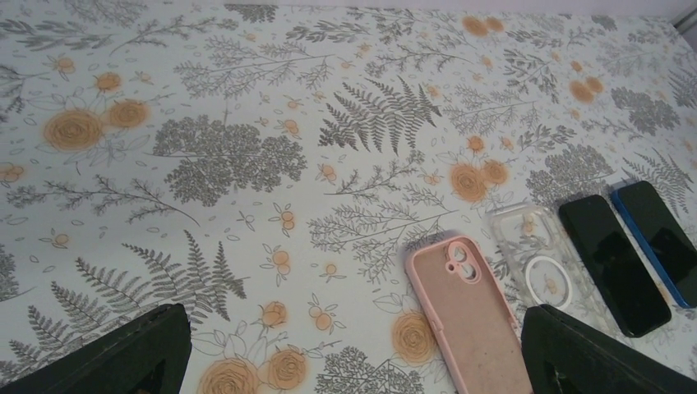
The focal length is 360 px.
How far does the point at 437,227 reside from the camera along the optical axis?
0.34m

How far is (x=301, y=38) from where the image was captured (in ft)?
1.32

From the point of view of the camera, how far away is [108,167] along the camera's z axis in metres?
0.28

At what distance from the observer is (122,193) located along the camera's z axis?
27.7 cm

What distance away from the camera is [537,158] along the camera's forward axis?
0.42 metres

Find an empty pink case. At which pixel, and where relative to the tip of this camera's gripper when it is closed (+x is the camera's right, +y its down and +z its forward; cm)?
[473, 316], offset (10.8, 7.2, 21.9)

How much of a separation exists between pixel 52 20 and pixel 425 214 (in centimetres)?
39.2

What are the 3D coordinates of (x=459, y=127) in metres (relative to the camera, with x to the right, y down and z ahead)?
(0.126, -0.079, 0.410)

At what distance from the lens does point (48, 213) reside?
0.26 metres

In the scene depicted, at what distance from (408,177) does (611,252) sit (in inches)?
9.39

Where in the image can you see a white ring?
(566, 277)

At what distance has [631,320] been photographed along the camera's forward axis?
35.2cm

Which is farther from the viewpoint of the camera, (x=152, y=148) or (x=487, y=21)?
(x=487, y=21)

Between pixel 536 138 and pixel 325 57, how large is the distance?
0.28 m

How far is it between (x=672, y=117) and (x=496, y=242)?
438 millimetres

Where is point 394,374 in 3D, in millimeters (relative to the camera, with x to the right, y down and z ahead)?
(35, 140, 276)

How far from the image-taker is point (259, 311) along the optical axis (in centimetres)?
26.9

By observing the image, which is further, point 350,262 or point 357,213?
point 357,213

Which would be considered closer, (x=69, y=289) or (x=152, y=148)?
(x=69, y=289)
